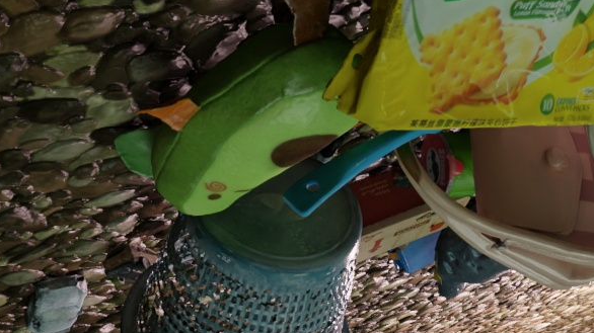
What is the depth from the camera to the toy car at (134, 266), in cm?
96.6
